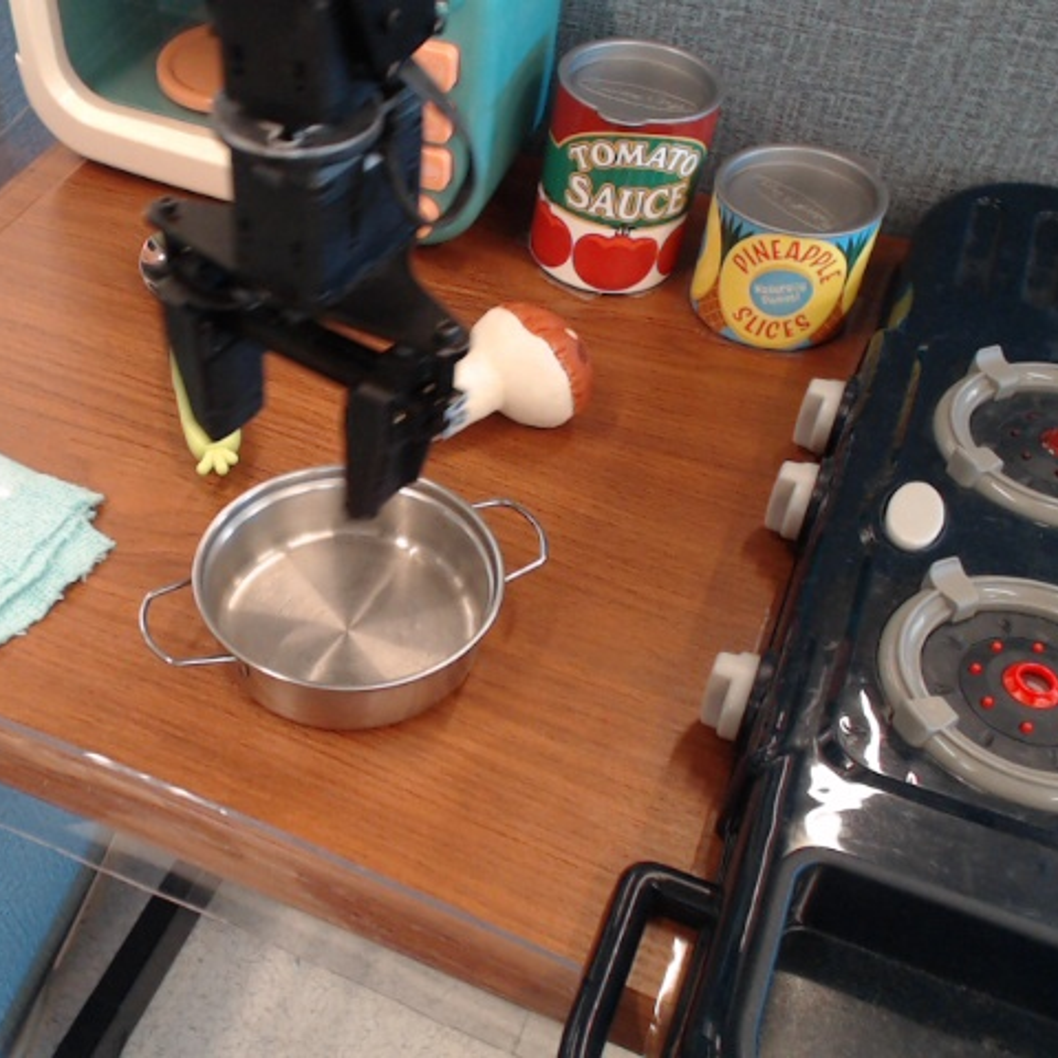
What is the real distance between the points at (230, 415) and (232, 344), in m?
0.023
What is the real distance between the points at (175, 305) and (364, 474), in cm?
7.0
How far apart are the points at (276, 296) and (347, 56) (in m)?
0.063
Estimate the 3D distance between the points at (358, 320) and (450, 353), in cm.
2.5
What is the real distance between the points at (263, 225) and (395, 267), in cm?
3.7
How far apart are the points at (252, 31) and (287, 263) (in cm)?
5.7
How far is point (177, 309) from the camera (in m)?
0.363
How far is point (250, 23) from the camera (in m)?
0.290
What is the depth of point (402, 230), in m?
0.347
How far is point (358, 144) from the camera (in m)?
0.303
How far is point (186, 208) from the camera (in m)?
0.361
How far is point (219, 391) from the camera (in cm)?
38.5
